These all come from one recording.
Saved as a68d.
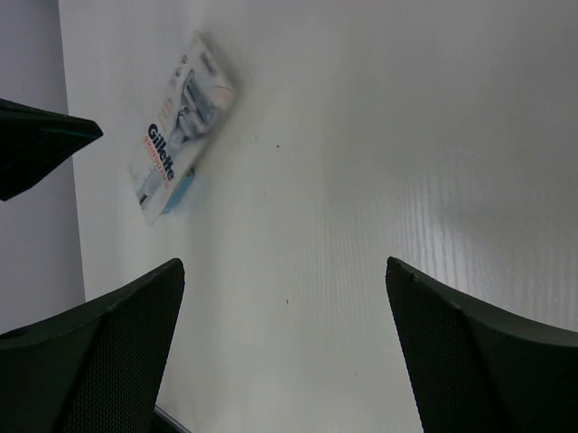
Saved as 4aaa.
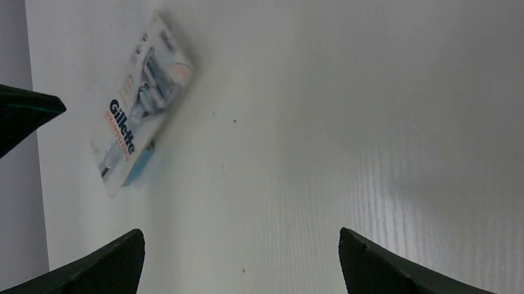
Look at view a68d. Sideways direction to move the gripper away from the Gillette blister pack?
right
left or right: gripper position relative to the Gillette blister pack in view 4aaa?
right
